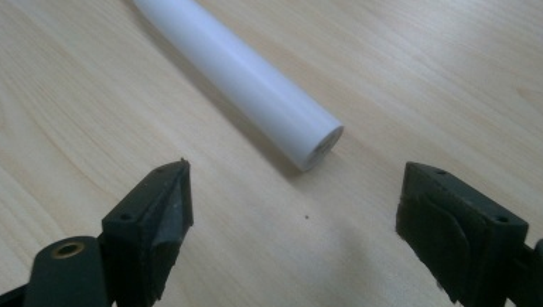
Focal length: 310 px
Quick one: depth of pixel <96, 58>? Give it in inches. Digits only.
7
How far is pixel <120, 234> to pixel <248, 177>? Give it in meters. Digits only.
0.08
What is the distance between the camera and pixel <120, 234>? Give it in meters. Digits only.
0.06
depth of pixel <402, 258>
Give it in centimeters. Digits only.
13
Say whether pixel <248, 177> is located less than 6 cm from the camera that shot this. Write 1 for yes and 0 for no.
0
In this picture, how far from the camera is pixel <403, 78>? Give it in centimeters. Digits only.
17
